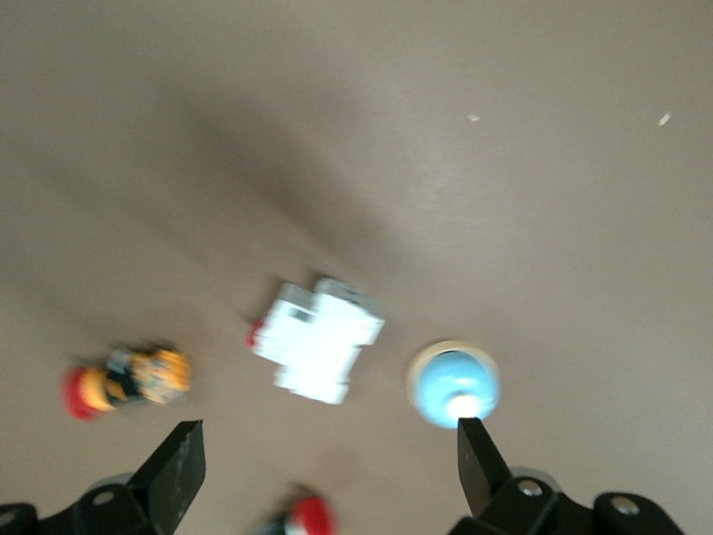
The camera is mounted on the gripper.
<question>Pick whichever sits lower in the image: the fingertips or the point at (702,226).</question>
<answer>The fingertips.</answer>
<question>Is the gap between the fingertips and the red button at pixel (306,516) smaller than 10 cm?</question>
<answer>Nope.</answer>
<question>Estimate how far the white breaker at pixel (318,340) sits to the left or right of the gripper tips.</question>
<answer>1.5 cm to the left.</answer>
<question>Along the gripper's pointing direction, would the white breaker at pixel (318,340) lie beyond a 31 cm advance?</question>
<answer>Nope.</answer>
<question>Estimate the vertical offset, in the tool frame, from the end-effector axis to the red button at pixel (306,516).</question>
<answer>15.9 cm down.</answer>
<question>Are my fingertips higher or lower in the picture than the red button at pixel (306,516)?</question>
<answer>Higher.</answer>
